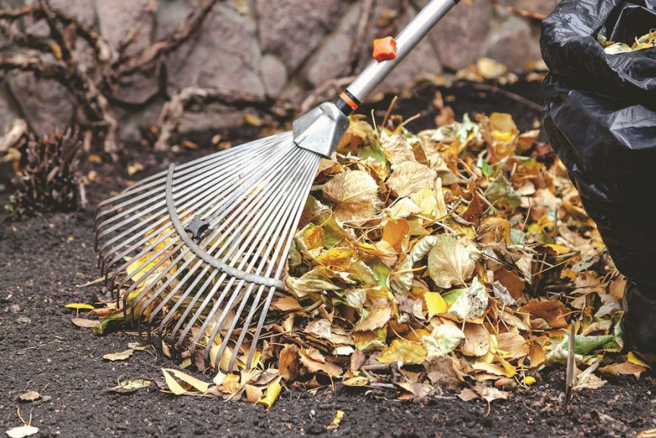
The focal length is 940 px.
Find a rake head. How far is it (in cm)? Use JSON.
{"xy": [212, 239], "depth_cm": 133.1}
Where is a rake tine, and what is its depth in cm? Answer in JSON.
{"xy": [277, 275], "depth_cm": 127.4}
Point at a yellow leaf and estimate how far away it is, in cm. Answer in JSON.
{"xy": [353, 196], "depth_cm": 136.9}
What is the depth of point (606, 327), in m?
1.305
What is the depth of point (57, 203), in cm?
175.0
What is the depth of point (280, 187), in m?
1.376
